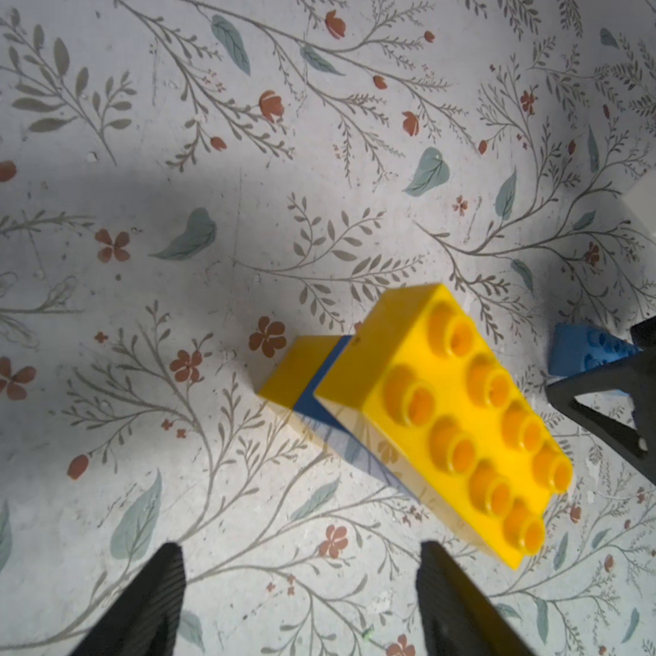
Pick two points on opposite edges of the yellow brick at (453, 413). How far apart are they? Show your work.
Actual span ≈ 6.2 cm
Edge pixels: (362, 325), (547, 504)
Apparent span = sqrt((547 - 362)^2 + (504 - 325)^2) = 257 px
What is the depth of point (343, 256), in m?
0.184
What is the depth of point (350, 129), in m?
0.185
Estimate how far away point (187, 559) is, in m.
0.154
